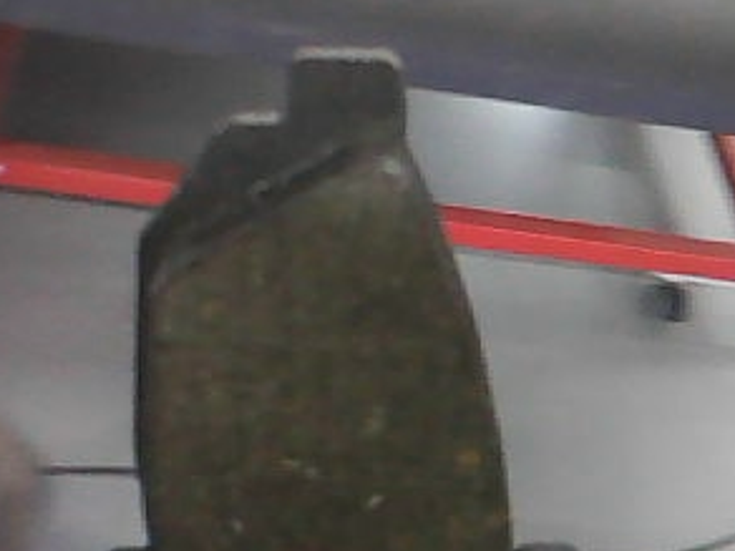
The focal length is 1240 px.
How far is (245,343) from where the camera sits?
0.113 m

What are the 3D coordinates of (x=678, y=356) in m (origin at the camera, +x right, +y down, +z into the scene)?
(0.460, 0.121, 1.854)

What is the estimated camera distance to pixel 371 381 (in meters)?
0.113

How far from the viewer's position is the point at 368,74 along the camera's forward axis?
0.371 ft

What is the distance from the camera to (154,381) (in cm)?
11.1

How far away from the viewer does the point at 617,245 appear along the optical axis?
1.847 meters

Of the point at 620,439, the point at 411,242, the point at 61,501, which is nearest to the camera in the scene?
the point at 411,242

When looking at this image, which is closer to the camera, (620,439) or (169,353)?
(169,353)

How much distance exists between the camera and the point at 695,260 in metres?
1.834

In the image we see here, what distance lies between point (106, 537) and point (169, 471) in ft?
4.479

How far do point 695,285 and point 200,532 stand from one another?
1.937 meters

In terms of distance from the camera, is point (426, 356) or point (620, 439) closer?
point (426, 356)

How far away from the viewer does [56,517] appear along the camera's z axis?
4.684ft

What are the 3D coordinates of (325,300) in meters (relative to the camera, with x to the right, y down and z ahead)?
(-0.004, 0.002, 0.112)

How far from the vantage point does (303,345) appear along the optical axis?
0.113 meters

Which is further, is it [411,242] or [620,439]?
[620,439]

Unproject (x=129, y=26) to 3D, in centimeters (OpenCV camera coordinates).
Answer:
(-14.9, -15.5, 78.0)

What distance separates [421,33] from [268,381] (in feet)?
2.261

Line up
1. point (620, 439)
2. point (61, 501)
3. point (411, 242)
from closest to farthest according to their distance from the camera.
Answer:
point (411, 242)
point (61, 501)
point (620, 439)

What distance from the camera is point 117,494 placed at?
4.801ft

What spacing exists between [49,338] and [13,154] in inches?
10.29

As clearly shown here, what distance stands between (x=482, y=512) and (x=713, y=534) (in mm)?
1591

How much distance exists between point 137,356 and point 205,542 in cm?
1.8
